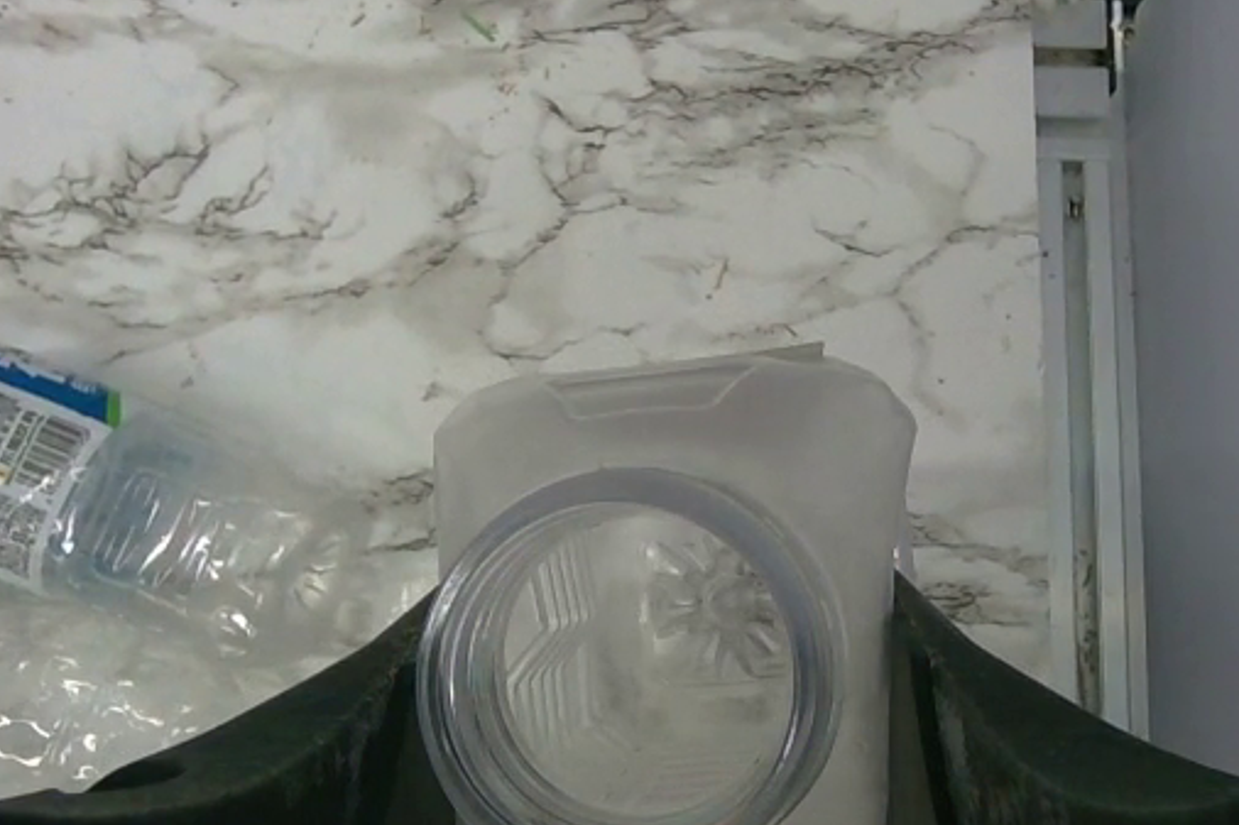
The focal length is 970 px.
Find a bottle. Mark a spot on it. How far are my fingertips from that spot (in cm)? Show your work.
Where the fingertips would meet: pixel (682, 588), depth ≈ 14.9 cm
Bottle: pixel (96, 498), depth ≈ 27.8 cm
Ahead = object depth − fingertip depth = 27.8 − 14.9 = 12.9 cm
Right of the fingertips ≈ -17.6 cm
Down from the fingertips ≈ -0.9 cm
Straight-line distance = √(ahead² + right² + down²) = √(12.9² + (-17.6)² + (-0.9)²) = 21.8 cm
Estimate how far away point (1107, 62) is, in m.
0.388
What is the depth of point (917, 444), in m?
0.345
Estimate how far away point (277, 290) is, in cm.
35.1
